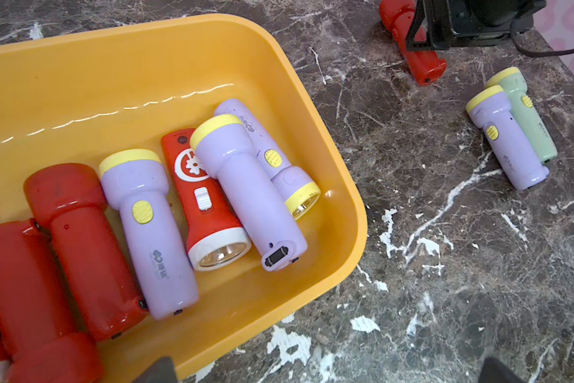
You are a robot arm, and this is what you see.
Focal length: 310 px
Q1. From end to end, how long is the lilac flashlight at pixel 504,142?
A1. It's about 11.8 cm long.

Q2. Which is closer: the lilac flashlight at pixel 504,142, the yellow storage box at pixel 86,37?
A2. Pretty sure it's the yellow storage box.

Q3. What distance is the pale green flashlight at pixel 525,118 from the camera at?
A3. Roughly 37.4 cm.

